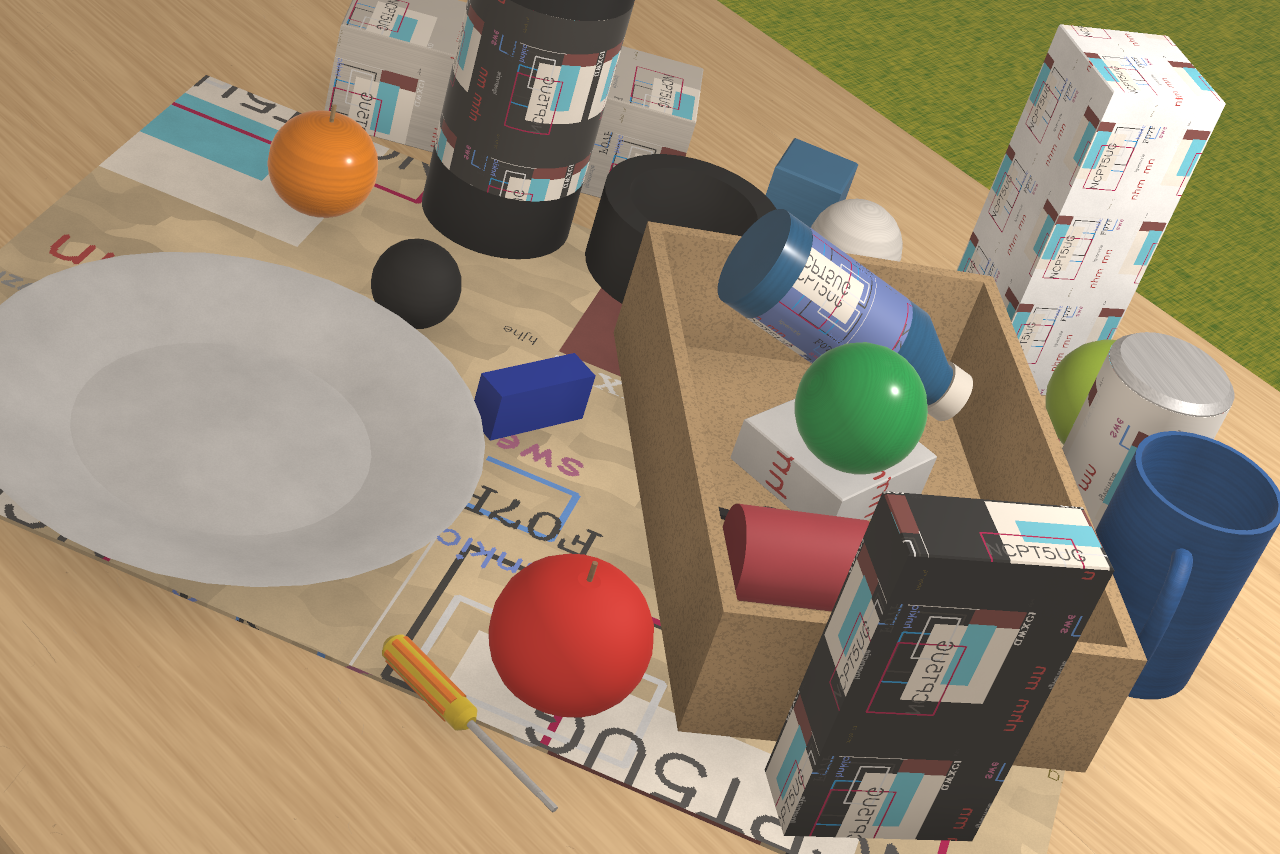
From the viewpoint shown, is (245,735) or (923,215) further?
(923,215)

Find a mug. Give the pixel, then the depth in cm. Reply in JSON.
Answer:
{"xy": [1182, 552], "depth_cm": 100.5}

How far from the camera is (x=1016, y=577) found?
2.799 feet

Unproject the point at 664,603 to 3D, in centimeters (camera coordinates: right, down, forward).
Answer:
(1.2, 8.3, 101.7)

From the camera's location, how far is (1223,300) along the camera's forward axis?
295.9 centimetres

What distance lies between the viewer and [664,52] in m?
1.479

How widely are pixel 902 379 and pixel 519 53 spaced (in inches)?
10.83

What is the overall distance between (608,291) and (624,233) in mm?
40

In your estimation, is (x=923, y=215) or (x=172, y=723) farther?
(x=923, y=215)

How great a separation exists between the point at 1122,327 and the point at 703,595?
49.8cm

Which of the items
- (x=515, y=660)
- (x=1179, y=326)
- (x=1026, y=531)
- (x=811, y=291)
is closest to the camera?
(x=1026, y=531)

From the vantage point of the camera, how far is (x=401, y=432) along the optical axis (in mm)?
1067

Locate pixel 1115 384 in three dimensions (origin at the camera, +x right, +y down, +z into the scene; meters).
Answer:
(0.237, -0.021, 1.073)

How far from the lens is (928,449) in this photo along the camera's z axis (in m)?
1.133

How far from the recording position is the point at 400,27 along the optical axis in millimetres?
1269

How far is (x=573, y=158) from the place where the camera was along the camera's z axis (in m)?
1.201

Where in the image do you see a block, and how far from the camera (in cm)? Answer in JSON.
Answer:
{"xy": [533, 395], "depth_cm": 109.1}

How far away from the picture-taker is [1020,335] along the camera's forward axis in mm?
1221

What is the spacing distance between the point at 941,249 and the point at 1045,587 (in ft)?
1.762
